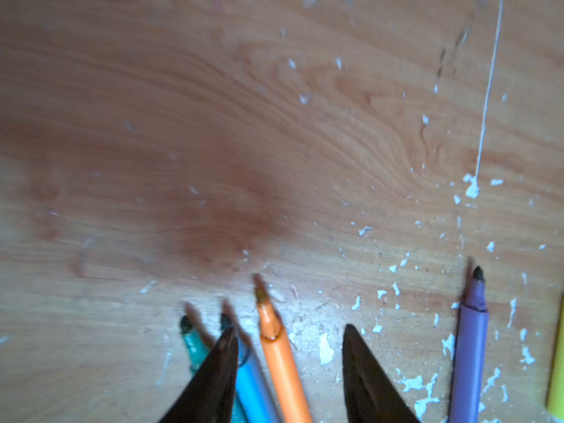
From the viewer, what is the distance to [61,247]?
11.6cm

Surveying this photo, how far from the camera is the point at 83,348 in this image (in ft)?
0.408

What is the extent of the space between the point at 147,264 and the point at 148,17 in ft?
0.367

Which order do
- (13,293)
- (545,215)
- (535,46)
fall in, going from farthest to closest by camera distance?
(545,215) > (535,46) > (13,293)

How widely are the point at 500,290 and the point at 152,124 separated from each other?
25.3 cm

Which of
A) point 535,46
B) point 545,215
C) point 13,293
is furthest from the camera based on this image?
point 545,215

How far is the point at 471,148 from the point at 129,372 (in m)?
0.240

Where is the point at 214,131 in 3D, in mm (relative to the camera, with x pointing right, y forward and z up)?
(-35, 122, 39)

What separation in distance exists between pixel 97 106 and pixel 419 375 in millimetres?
248

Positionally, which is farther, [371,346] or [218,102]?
[371,346]

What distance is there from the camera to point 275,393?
0.151m

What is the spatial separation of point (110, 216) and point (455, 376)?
24.1 centimetres

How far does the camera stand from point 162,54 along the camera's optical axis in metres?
0.113

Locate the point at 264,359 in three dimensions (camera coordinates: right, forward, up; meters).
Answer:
(-0.010, 0.146, -0.083)

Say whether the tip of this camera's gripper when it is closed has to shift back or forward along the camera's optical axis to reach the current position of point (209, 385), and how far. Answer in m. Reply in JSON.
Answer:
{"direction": "back", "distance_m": 0.030}

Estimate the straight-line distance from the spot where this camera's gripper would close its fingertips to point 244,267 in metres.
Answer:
0.049

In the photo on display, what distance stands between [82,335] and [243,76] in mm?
148

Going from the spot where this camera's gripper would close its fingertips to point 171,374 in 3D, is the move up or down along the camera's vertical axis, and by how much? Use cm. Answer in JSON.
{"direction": "down", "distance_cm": 3.7}

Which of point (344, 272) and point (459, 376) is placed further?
point (459, 376)

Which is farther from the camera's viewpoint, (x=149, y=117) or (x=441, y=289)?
(x=441, y=289)

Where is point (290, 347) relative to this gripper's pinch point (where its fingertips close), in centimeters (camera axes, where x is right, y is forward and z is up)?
(0.5, 5.2, -3.0)

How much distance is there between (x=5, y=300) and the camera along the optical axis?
0.376 ft

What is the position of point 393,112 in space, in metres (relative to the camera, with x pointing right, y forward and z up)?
(0.067, 0.140, 0.055)

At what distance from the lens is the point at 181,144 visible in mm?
120

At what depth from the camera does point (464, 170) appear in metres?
0.156

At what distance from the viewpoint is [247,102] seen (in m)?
0.123

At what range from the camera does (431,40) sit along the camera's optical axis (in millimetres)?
139
